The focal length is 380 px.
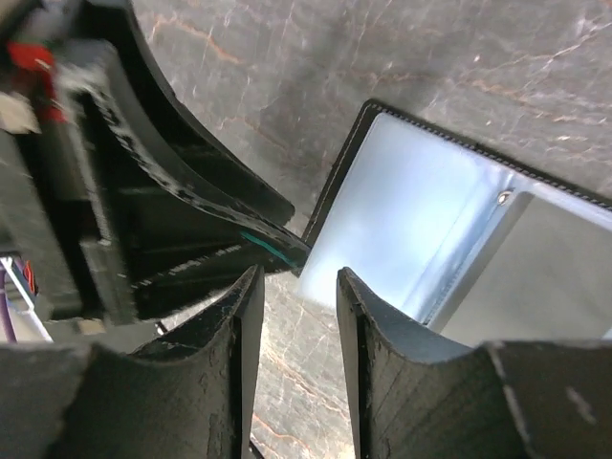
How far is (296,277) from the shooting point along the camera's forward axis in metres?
0.22

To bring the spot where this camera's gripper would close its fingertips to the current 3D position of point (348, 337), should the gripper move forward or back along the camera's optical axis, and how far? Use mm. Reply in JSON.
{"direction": "back", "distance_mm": 36}

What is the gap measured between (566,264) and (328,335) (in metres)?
0.12

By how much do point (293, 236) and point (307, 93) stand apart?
0.09 metres

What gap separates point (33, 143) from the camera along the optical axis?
9.6 cm

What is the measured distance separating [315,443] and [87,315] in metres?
0.16

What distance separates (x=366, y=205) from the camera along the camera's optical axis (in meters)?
0.19

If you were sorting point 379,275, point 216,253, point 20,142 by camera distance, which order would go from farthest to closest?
point 379,275 > point 216,253 > point 20,142

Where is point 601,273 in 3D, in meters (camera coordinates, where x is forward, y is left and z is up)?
(0.143, -0.115, -0.016)

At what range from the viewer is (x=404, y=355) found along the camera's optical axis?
0.211 ft

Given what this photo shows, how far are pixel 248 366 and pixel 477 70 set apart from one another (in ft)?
0.51

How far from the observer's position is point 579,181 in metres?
0.15

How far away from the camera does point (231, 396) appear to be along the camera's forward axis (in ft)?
0.27

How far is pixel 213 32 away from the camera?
0.763ft

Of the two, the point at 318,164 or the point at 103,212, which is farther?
the point at 318,164

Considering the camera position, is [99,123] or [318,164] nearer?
[99,123]

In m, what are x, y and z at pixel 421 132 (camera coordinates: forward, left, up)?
(0.174, -0.054, 0.046)

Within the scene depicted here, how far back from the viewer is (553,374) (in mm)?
32

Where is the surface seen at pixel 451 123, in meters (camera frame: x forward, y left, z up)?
(0.173, -0.068, 0.050)

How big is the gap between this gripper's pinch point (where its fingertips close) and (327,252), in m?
0.05

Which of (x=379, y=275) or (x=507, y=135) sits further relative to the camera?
(x=379, y=275)

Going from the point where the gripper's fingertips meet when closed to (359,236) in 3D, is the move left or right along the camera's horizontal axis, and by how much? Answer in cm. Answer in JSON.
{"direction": "right", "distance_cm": 3.0}

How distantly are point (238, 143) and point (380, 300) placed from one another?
156 mm

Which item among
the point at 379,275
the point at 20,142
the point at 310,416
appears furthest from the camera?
the point at 310,416

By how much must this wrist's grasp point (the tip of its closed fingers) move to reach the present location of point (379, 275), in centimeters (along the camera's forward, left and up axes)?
(3.8, -4.0, -0.5)

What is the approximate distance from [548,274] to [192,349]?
0.474 ft

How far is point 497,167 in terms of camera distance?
0.16 meters
